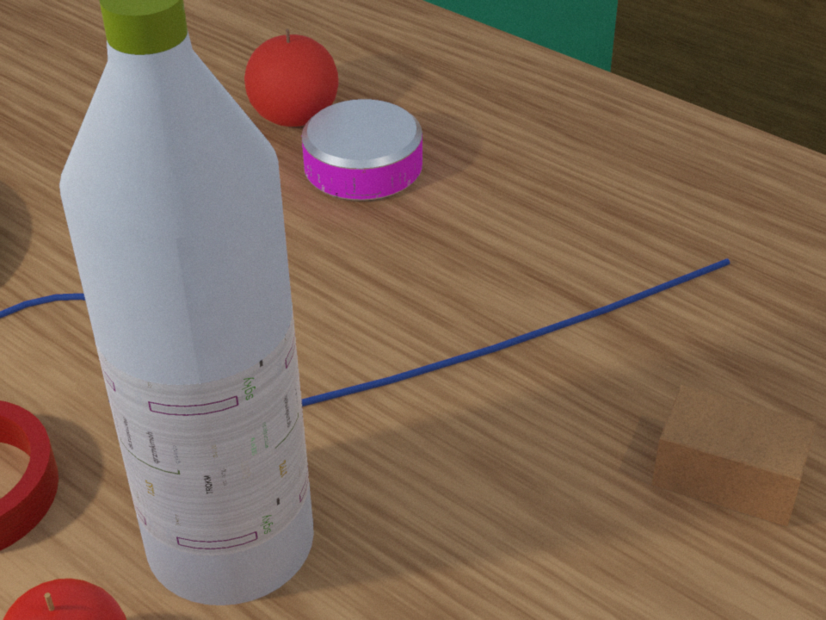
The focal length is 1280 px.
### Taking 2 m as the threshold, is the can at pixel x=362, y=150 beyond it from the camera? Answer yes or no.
no

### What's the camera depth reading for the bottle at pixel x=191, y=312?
0.511 m

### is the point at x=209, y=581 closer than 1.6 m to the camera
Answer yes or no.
yes

